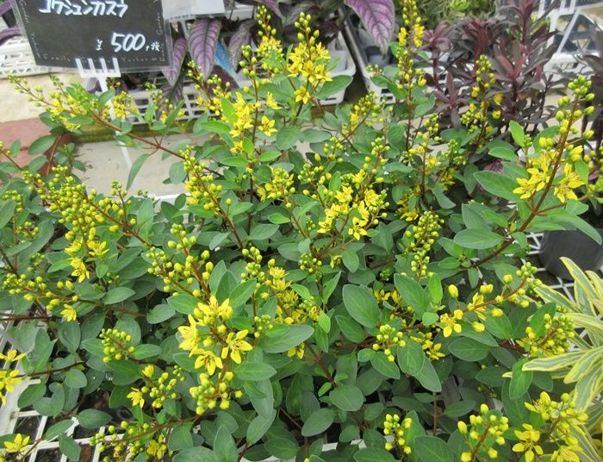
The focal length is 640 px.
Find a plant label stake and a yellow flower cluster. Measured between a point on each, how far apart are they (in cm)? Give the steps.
Plant label stake: pixel (104, 88), depth ≈ 74.9 cm
Yellow flower cluster: pixel (560, 150), depth ≈ 45.1 cm
Offset across the image ≈ 42.5 cm
Depth offset = 74.9 - 45.1 = 29.8 cm
Straight-line distance = sqrt(offset across the image^2 + depth offset^2) = sqrt(42.5^2 + 29.8^2) = 51.9 cm
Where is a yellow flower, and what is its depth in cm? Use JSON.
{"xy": [213, 311], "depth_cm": 41.6}
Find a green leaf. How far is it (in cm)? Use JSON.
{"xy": [285, 337], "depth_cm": 44.7}
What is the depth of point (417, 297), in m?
0.478
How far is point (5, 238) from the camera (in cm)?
60.2
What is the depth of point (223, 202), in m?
0.561
